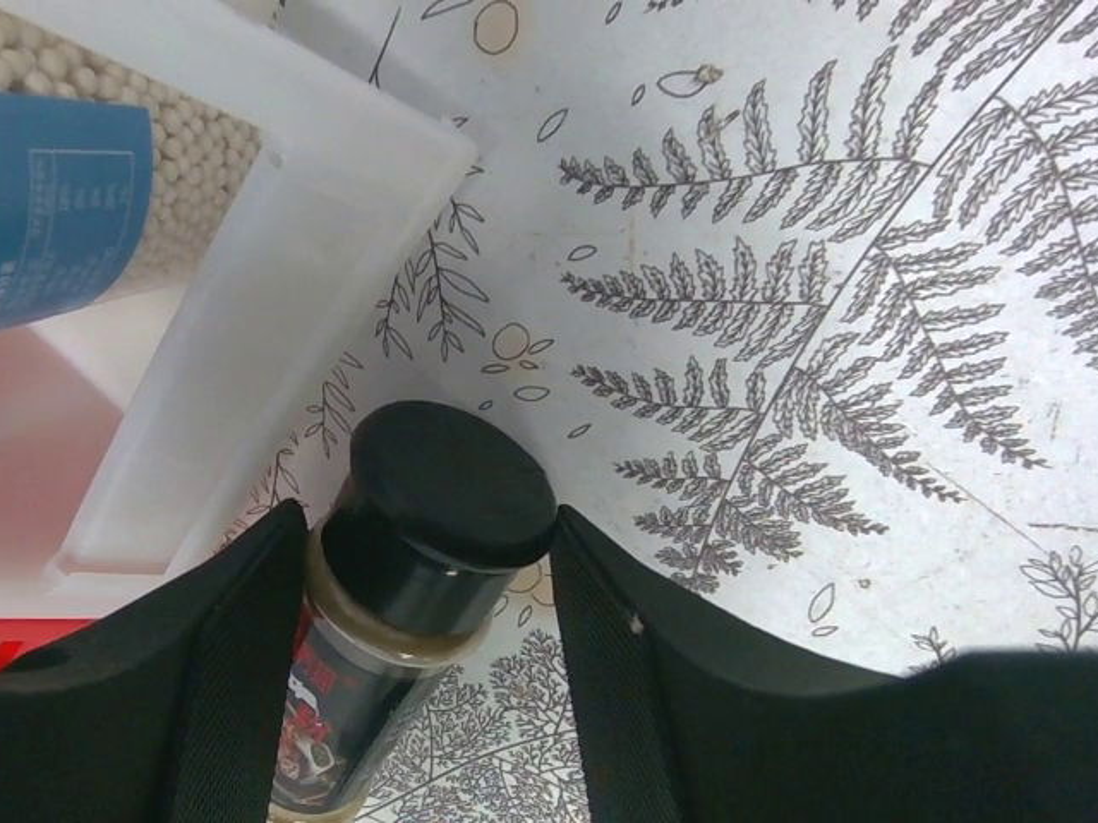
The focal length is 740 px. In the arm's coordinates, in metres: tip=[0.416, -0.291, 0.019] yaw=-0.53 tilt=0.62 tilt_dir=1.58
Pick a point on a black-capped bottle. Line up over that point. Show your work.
Black-capped bottle: pixel (429, 532)
Where the gripper would land: (430, 511)
Gap right in the image ≈ 0.010 m
Gap up in the image ≈ 0.011 m, ignoring height (the point only appears below the landing spot because of the viewpoint)
Image right, in the arm's axes = (cos(yaw), sin(yaw)) = (cos(-0.53), sin(-0.53)) = (0.863, -0.506)
Image up, in the arm's axes = (-sin(yaw), cos(yaw)) = (0.506, 0.863)
Move = gap right × image right + gap up × image up = 0.010 × (0.863, -0.506) + 0.011 × (0.506, 0.863) = (0.014, 0.004) m
Target = tip + move = (0.416, -0.291) + (0.014, 0.004) = (0.430, -0.287) m
Length of the move = √(0.014² + 0.004²) = 0.015 m
Lined up before moving (within 0.02 m)? 0.015 < 0.02, so yes
